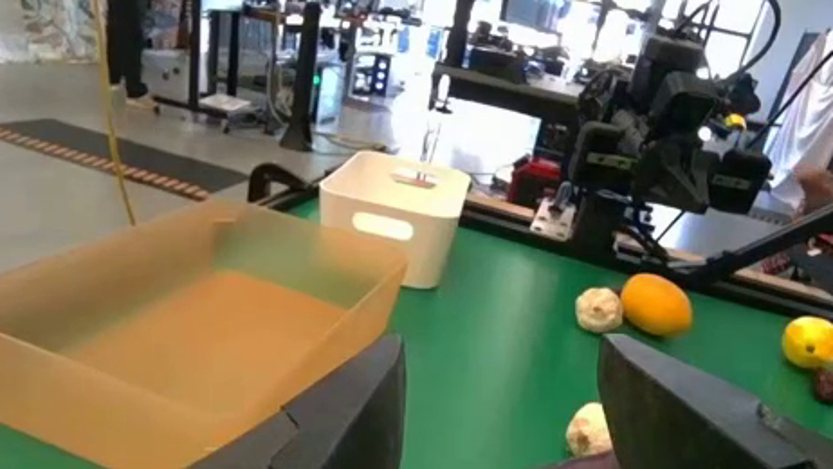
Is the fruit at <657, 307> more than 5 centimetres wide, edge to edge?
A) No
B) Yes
B
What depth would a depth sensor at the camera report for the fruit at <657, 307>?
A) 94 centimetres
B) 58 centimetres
B
